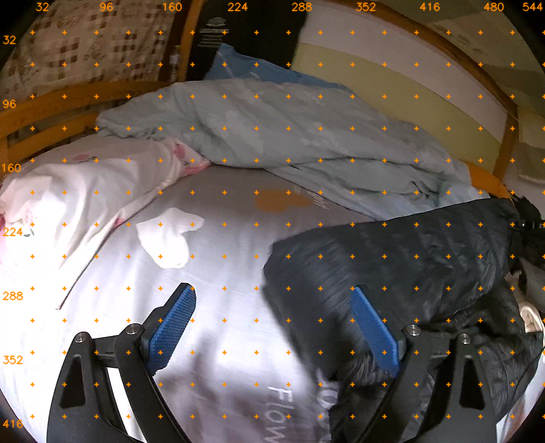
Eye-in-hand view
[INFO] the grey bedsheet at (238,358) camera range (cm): 17
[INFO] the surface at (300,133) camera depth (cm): 50
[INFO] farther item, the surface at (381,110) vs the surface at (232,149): surface at (381,110)
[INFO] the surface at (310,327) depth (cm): 16
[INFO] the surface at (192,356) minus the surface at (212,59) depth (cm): -56
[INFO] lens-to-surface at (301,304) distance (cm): 17
